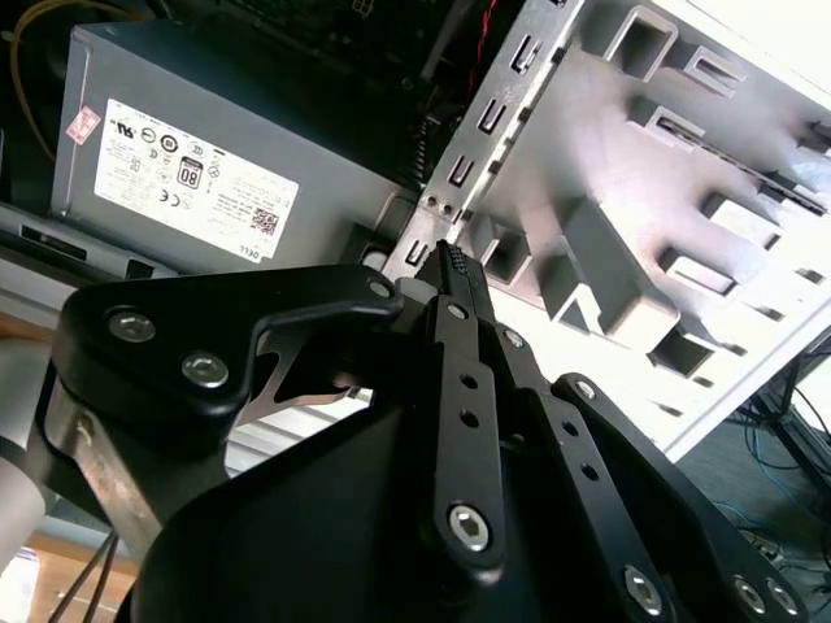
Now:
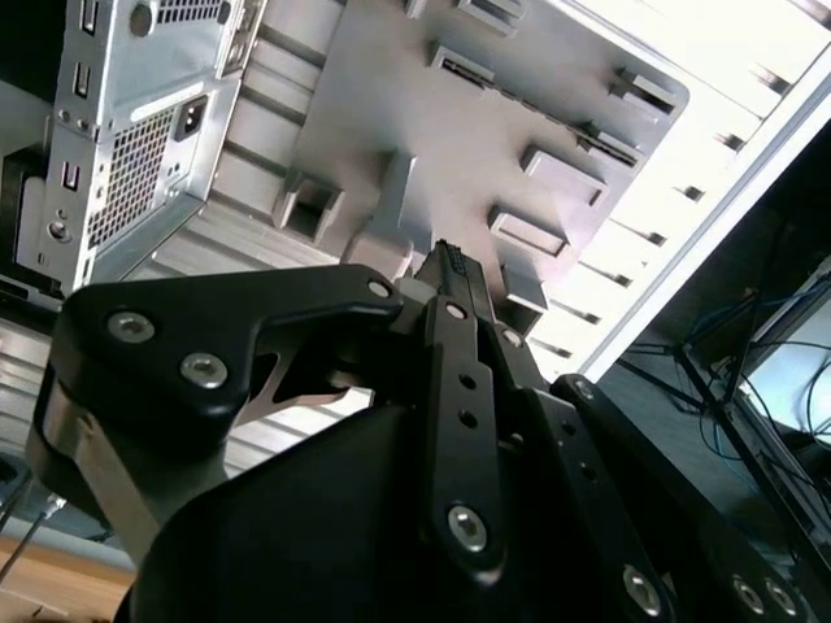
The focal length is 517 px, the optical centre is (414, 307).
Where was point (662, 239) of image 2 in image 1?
[821, 278]
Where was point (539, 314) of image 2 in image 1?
[711, 352]
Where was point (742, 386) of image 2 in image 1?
[792, 397]
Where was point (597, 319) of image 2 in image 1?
[744, 351]
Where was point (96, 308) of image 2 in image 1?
on the gripper
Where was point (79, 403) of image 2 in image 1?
on the gripper
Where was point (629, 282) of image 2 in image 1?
[781, 317]
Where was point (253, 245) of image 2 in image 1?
hidden
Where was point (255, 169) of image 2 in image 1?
hidden
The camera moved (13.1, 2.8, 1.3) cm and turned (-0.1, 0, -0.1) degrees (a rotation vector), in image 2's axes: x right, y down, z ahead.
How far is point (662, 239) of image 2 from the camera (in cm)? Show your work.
Match in image 1: (821, 278)
Lens distortion: small
Without the rotation = (821, 278) rotated by (0.1, 0, 0.1) degrees = (821, 278)
Disparity in x = 821 - 662 = 159 px
Pixels from centre = 821 - 414 = 407 px
Depth = (focal length * move right - pixels from centre * move ahead) / disparity = (517 * 13.1 - 407 * 1.3) / 159 = (6772.7 - 529.1) / 159 = 6243.6 / 159 = 39.3 cm
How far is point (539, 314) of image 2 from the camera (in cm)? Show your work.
Match in image 1: (711, 352)
Lens distortion: small
Without the rotation = (711, 352) rotated by (0.1, 0, 0.1) degrees = (711, 352)
Disparity in x = 711 - 539 = 172 px
Pixels from centre = 711 - 414 = 297 px
Depth = (focal length * move right - pixels from centre * move ahead) / disparity = (517 * 13.1 - 297 * 1.3) / 172 = (6772.7 - 386.1) / 172 = 6386.6 / 172 = 37.1 cm
